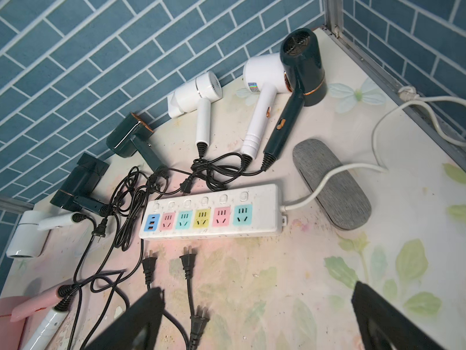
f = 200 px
Relative to my fingertips, how far to the side is the dark green blow dryer at (300, 52) in millimetres? Return JSON. Positive means right.
Answer:
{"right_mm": 75}
Relative to the TCP, is the white power strip at (241, 212) off to the right? Return JSON.
Answer:
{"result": false}
How far to the side of the end effector does the plug at (187, 259) lie in millimetres? Return JSON. Positive means right.
Answer:
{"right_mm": -121}
How far ahead along the tool axis is the white power strip at (241, 212) from the TCP in millimetres? Return JSON.
Answer:
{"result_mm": 213}
Is the gripper going to be short of the dark green blow dryer at (300, 52) even after moving 160 mm in the direction it points? Return JSON.
Answer:
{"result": true}
What is the projected distance from the fingertips to the plug at (187, 259) along the approach direction in millimetres? Return JSON.
Answer:
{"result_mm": 197}
